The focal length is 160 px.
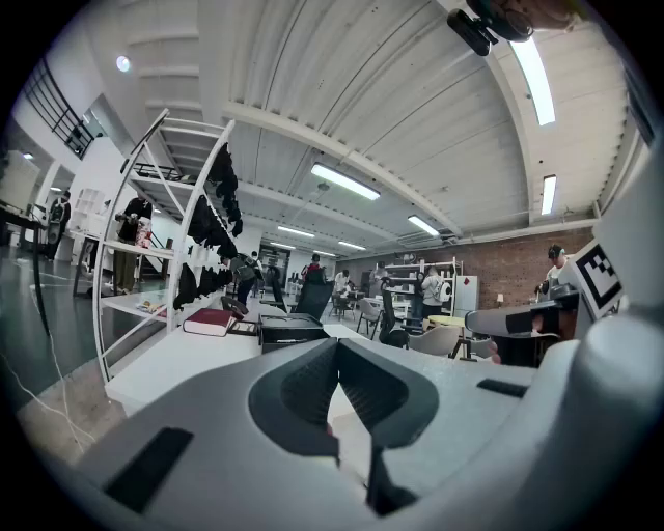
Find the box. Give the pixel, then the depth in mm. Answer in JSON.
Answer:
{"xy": [291, 330], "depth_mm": 528}

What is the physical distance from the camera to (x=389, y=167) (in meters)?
2.113

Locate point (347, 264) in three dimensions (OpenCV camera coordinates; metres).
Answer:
(0.443, 0.086, 5.395)

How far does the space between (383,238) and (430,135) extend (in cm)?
356.2

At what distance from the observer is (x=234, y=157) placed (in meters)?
2.074

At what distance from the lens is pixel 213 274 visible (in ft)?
3.914

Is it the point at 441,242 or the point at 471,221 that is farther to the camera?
the point at 441,242

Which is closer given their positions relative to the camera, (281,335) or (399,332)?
(281,335)

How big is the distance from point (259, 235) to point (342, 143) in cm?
328.2

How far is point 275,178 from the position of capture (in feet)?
8.897

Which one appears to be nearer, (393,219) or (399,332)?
(399,332)

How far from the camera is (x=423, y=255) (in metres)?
4.568

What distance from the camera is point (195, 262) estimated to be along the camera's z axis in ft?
2.944

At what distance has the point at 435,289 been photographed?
9.933ft

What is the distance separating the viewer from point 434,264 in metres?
3.815

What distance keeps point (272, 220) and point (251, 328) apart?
416.9cm

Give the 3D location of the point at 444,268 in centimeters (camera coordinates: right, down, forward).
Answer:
(289.8, 14.8, 361.7)

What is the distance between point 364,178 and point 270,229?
9.731ft
